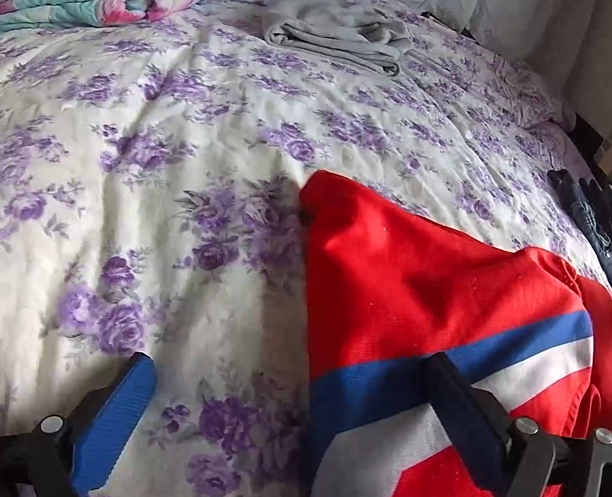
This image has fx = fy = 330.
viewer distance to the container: container not visible
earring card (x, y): not in this picture
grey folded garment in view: yes
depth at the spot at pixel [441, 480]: 8 cm
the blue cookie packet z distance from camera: not visible
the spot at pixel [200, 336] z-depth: 11 cm
